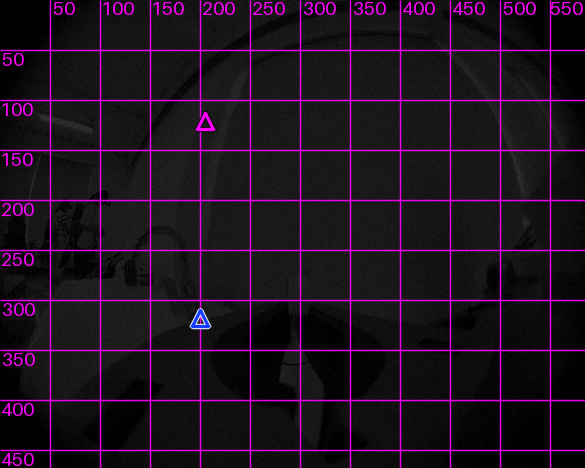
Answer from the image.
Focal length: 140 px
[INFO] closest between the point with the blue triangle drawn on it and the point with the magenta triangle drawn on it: point with the blue triangle drawn on it
